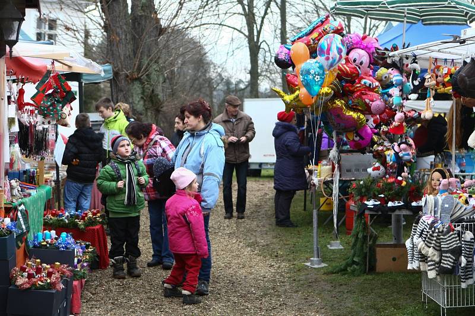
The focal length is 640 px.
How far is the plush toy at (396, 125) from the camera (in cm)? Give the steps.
Edges: (397, 112), (397, 134)
Physical size ≈ 26.7 cm
Apparent size = 134 - 112 = 22 px
Depth = focal length × physical size / apparent size = 640 × 26.7 / 22 = 776.7 cm
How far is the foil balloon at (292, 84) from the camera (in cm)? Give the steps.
Edges: (288, 73), (292, 92)
Physical size ≈ 24.4 cm
Apparent size = √((292 - 288)² + (92 - 73)²) = 19 px
Depth = focal length × physical size / apparent size = 640 × 24.4 / 19 = 821.9 cm
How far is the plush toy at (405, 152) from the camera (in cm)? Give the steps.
Edges: (405, 141), (405, 161)
Physical size ≈ 23.2 cm
Apparent size = 161 - 141 = 20 px
Depth = focal length × physical size / apparent size = 640 × 23.2 / 20 = 742.4 cm
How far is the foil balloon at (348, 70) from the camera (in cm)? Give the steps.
Edges: (340, 63), (357, 78)
Physical size ≈ 27.8 cm
Apparent size = √((357 - 340)² + (78 - 63)²) = 23 px
Depth = focal length × physical size / apparent size = 640 × 27.8 / 23 = 773.6 cm
